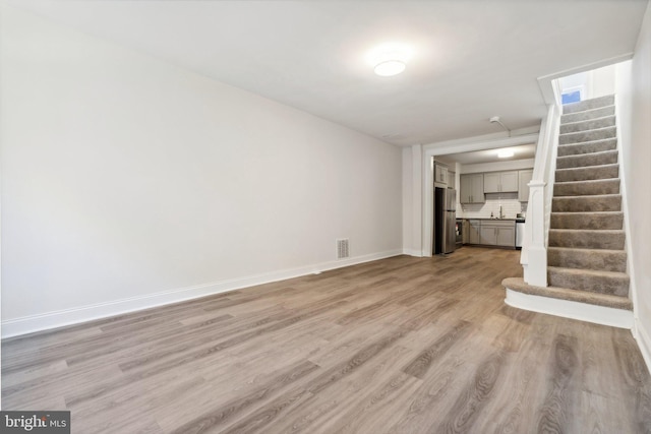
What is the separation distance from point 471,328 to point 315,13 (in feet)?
9.54

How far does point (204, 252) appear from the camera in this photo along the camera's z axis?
129 inches

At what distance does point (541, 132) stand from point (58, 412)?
600 centimetres

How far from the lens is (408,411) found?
4.51 feet

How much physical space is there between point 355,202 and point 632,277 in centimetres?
373

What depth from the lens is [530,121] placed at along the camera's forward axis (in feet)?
15.7

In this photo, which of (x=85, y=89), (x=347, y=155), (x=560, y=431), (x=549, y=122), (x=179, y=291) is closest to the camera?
(x=560, y=431)

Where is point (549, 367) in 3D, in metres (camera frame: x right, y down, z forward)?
(1.43, 0.96, 1.77)

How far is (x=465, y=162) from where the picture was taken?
845 cm

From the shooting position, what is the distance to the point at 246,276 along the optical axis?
12.1 feet

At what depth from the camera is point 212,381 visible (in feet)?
5.35

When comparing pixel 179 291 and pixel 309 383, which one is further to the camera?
pixel 179 291

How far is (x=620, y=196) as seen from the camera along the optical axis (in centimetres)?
340

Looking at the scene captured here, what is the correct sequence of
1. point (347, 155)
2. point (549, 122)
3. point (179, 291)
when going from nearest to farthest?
point (179, 291)
point (549, 122)
point (347, 155)

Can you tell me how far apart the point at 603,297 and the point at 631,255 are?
1.87ft

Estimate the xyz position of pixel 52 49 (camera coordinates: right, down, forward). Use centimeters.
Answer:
(-233, -143, 236)

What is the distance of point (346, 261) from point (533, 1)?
13.5 ft

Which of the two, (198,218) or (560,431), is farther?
(198,218)

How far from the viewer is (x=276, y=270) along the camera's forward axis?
4.04 meters

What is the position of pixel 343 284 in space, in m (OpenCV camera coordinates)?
(0.25, 0.93, 3.86)

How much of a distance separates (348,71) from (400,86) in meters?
0.78

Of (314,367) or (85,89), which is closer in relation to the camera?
(314,367)

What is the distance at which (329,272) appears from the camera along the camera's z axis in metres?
4.57
